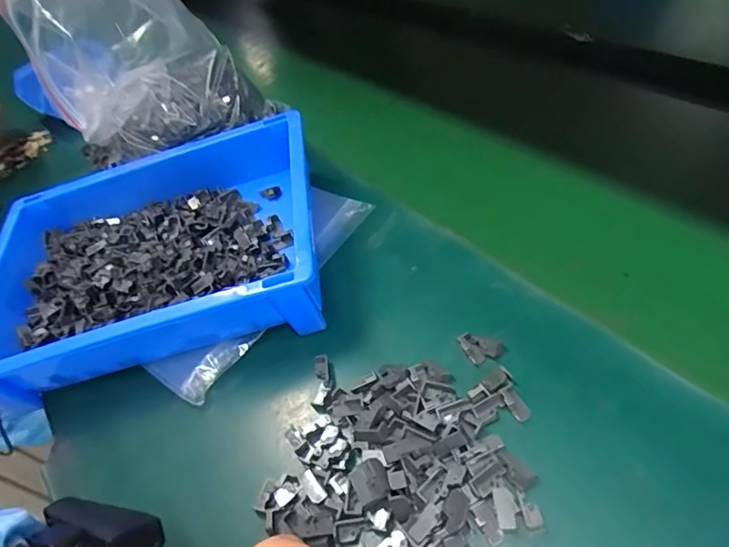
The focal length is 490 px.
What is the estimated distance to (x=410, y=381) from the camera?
33.2 centimetres

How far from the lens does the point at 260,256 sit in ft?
1.400

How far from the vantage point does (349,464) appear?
1.011 feet

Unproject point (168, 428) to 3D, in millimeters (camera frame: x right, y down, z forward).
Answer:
(-147, 115, 366)

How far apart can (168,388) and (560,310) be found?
0.301 metres

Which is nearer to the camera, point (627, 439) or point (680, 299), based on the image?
point (627, 439)

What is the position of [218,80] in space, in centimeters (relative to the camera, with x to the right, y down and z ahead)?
(-14.2, -18.8, 47.6)

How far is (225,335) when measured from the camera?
39.4cm

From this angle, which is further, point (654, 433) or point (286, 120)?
point (286, 120)

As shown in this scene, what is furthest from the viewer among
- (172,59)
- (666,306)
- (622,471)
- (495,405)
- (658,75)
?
(658,75)

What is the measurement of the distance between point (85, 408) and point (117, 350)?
0.210 feet

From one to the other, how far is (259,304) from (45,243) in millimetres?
288

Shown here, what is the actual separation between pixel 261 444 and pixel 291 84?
53.7 centimetres

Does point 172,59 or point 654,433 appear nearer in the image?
point 654,433

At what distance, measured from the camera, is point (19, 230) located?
48.5cm

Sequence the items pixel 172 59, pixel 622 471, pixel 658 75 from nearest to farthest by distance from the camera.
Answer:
pixel 622 471 → pixel 172 59 → pixel 658 75

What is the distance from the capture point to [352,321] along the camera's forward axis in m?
0.387

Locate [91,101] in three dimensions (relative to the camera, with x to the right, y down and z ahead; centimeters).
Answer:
(-26.9, -17.0, 48.3)

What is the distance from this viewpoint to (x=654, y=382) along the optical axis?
0.303 meters

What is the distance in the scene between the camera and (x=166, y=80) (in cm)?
46.4

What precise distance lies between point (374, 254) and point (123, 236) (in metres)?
0.233

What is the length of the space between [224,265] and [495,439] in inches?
10.10

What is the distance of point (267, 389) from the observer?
0.371 metres
